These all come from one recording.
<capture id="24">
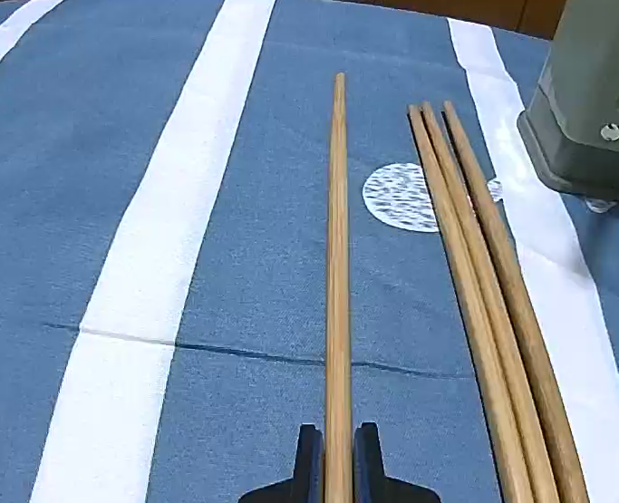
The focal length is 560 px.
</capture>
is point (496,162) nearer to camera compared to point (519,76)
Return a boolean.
True
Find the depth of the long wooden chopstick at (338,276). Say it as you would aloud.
Sixteen centimetres.
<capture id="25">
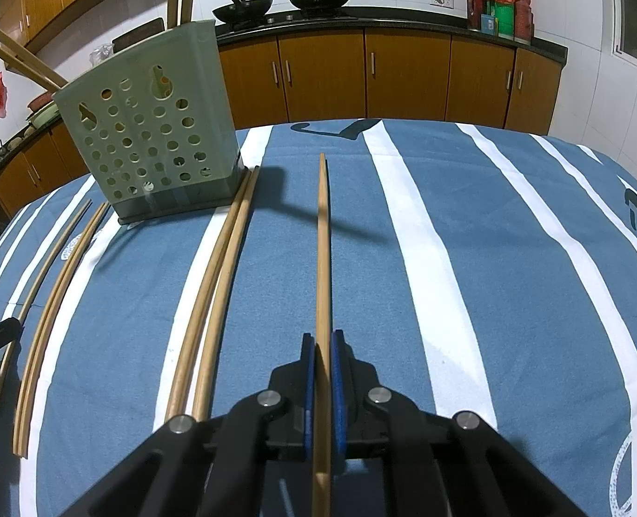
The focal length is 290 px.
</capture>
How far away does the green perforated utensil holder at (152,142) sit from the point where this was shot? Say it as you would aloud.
Seventeen centimetres.
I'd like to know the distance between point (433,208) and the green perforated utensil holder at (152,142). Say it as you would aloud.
Twenty-one centimetres.
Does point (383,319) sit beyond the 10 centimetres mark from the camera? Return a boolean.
True
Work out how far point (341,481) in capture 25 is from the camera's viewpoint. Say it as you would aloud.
Nine centimetres.
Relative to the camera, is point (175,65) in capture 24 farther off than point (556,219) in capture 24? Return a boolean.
True
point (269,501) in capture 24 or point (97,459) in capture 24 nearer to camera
Point (269,501) in capture 24.
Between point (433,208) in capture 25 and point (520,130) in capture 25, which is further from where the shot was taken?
Point (520,130) in capture 25.
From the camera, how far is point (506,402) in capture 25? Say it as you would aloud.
Ten centimetres.
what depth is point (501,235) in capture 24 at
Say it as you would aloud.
Eighteen centimetres.
